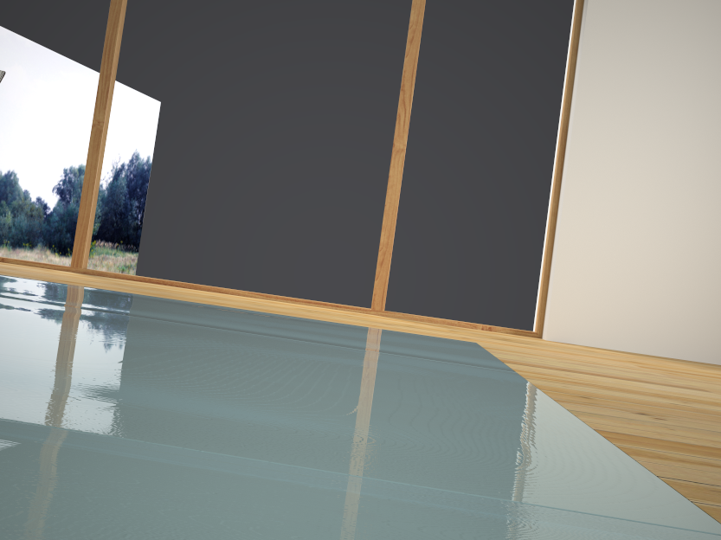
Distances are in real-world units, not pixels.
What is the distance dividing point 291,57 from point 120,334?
10.6 ft

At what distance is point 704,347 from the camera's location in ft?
14.4

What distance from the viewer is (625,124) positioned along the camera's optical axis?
4.43 m

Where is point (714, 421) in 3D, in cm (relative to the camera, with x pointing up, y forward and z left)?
(-34, 176, -79)

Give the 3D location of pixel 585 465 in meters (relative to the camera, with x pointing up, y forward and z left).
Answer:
(-0.26, 1.06, -0.30)

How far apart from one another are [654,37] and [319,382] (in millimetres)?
3781

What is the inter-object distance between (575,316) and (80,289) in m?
2.70

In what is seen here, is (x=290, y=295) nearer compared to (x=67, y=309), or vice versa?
(x=67, y=309)

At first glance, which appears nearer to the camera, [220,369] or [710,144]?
[220,369]

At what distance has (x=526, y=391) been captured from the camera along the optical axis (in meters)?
1.81

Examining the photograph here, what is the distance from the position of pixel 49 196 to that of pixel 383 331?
8.72 feet

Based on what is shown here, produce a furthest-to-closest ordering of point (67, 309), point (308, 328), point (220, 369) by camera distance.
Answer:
point (308, 328), point (67, 309), point (220, 369)

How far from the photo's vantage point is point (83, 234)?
15.4ft

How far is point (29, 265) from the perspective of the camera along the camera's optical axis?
185 inches

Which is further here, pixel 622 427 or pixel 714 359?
pixel 714 359

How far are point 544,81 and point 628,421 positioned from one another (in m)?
3.42

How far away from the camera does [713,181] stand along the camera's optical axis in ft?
14.4

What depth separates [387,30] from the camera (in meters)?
4.65

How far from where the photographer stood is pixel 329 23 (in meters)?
4.67

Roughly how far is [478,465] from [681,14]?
422cm

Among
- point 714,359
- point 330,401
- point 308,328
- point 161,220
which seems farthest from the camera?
point 161,220

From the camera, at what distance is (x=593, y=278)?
4.42 m

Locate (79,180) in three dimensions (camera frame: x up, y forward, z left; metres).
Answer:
(0.56, 4.72, 1.76)
